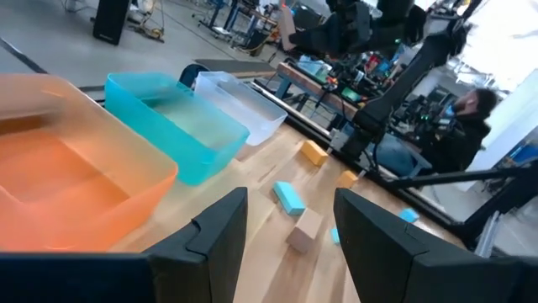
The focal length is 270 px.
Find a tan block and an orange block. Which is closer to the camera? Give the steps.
Tan block: pixel (301, 238), depth ≈ 35.5 cm
Orange block: pixel (348, 178), depth ≈ 61.2 cm
Compare the depths: 35.5 < 61.2
Answer: tan block
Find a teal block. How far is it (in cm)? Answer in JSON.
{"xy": [287, 194], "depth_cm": 43.9}
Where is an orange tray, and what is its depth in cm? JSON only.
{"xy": [87, 177], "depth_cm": 28.8}
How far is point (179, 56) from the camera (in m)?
3.72
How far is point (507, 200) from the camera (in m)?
0.65
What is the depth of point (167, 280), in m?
0.04
